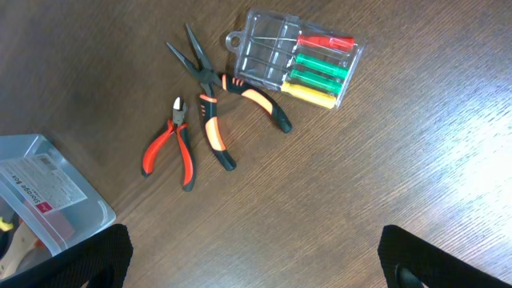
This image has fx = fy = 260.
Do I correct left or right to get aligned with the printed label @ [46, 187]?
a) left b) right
a)
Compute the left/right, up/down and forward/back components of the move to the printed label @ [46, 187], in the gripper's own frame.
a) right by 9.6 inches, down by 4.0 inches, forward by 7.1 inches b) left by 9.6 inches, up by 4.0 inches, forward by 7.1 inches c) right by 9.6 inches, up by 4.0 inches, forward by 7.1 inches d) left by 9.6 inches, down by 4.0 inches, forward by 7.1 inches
d)
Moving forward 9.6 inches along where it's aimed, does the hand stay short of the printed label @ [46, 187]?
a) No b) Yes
a)
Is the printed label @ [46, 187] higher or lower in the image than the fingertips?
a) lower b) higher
b)
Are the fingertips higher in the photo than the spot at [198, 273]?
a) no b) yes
b)
